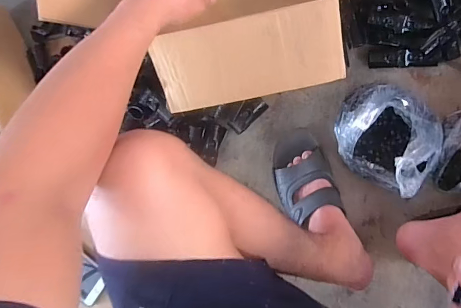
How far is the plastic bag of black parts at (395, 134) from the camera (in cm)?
63.2
